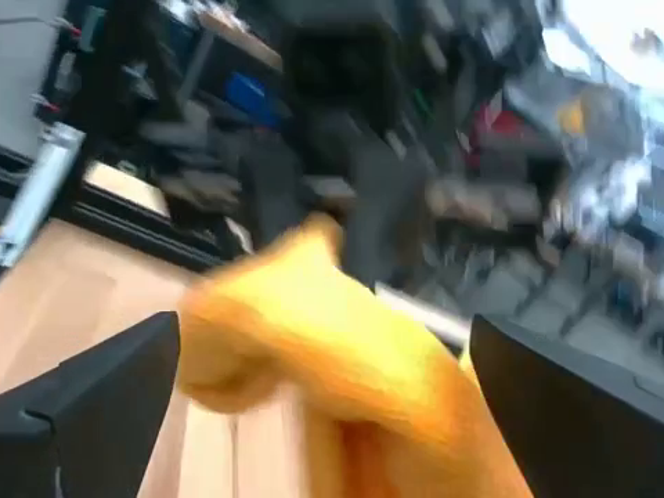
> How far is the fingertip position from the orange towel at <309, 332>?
8 millimetres
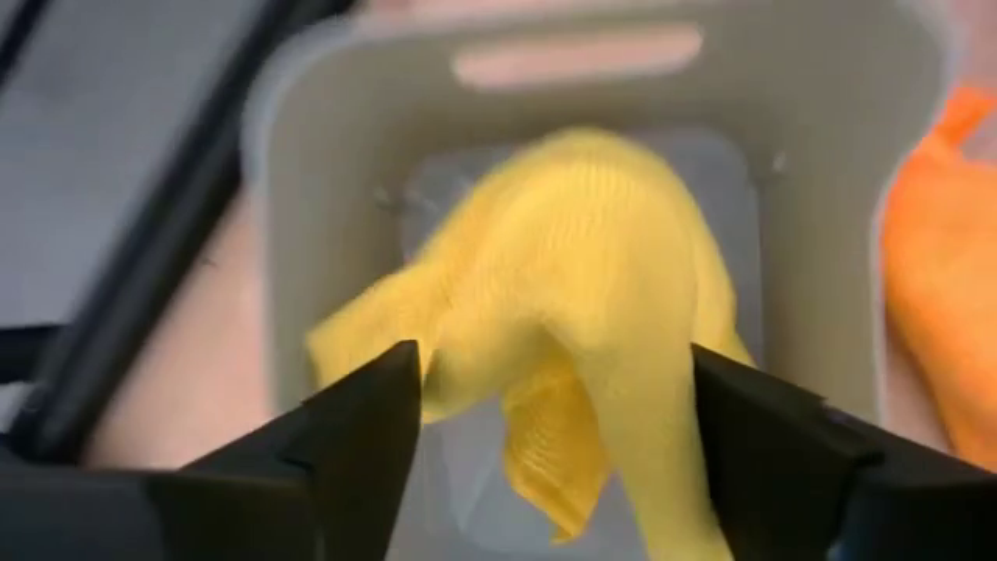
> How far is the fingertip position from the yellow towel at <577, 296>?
23 millimetres
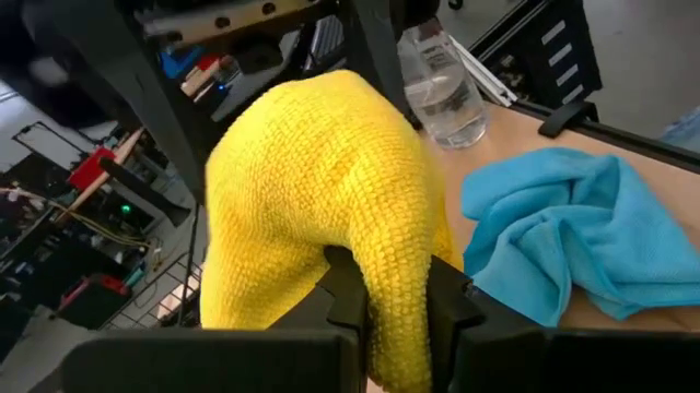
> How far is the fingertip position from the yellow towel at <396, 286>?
34 millimetres
